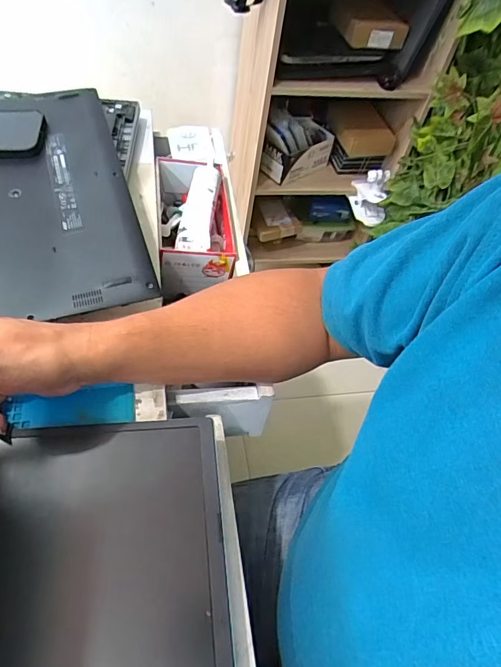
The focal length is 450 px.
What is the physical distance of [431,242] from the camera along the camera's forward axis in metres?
0.33

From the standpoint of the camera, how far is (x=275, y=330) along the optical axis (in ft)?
1.30

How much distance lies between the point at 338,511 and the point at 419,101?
1.06m

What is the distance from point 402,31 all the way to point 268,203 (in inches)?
19.80

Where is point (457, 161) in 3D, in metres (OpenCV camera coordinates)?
(0.453, -0.379, 1.013)

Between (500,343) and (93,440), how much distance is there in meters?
0.30

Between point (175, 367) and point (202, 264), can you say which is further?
point (202, 264)

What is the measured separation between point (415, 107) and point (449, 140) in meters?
0.18

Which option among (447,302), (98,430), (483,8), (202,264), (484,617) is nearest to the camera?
(484,617)

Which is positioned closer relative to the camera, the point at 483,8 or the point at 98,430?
the point at 98,430

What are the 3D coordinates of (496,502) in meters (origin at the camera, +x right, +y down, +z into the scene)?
(0.125, 0.086, 0.236)

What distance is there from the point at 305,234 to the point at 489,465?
1257 millimetres

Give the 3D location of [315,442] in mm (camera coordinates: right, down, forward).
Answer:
(179, 302, 1260)

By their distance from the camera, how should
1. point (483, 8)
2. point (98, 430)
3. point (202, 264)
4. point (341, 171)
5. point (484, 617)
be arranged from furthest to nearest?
1. point (341, 171)
2. point (483, 8)
3. point (202, 264)
4. point (98, 430)
5. point (484, 617)

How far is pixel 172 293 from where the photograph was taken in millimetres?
581

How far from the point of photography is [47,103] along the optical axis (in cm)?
54.4

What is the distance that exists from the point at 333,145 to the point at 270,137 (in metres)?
0.20

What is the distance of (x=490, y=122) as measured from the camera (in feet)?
2.91

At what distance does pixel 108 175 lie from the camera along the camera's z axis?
1.630ft

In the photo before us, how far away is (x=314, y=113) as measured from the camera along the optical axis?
4.033 feet

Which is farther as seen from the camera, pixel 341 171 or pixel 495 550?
pixel 341 171

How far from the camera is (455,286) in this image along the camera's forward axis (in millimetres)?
289

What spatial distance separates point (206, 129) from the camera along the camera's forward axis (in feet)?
2.32
